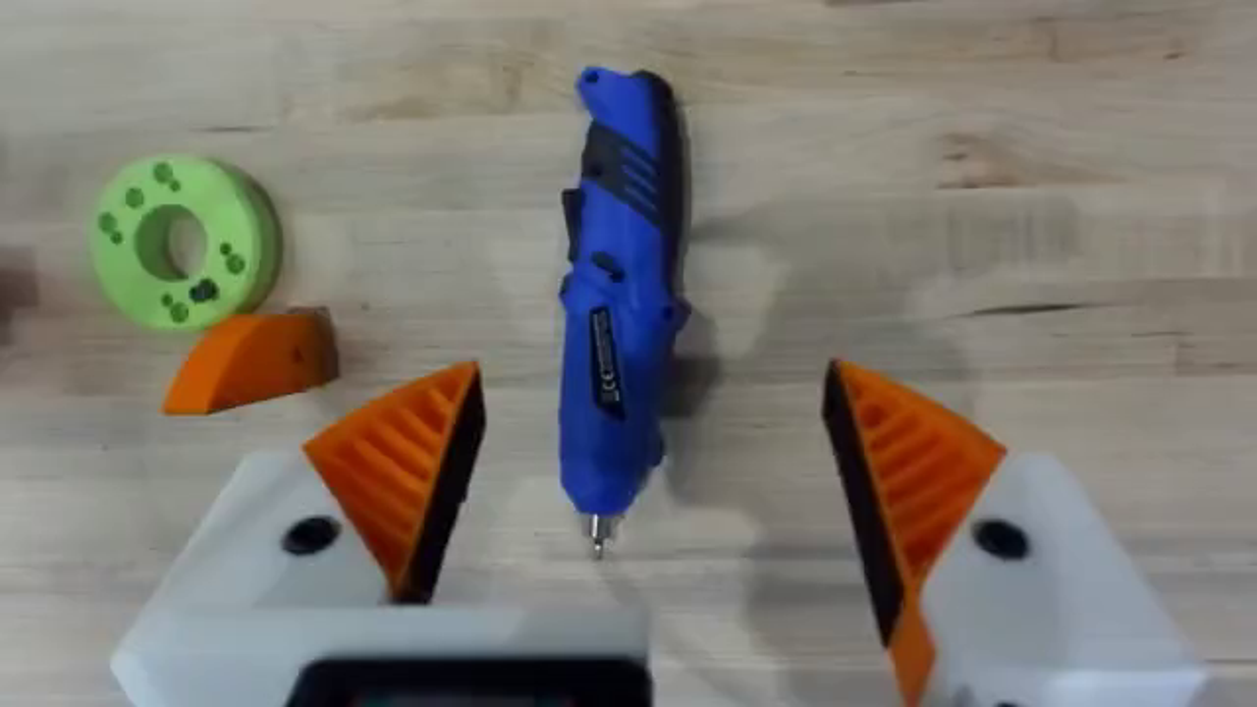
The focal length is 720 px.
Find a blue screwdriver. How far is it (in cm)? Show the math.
Pixel: (625, 311)
Opposite edges: (624, 75), (624, 509)
Size in the image = 509 - 75 = 434 px
Actual size ≈ 19.5 cm
Depth = focal length · actual size / size in the image = 720 · 19.5 / 434 = 32.4 cm
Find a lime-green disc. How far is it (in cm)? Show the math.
Pixel: (167, 187)
Opposite edges: (91, 242), (277, 242)
Size in the image = 277 - 91 = 186 px
Actual size ≈ 9.1 cm
Depth = focal length · actual size / size in the image = 720 · 9.1 / 186 = 35.2 cm
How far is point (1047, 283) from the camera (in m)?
0.342
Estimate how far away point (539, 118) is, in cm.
35.7
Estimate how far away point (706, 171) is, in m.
0.352
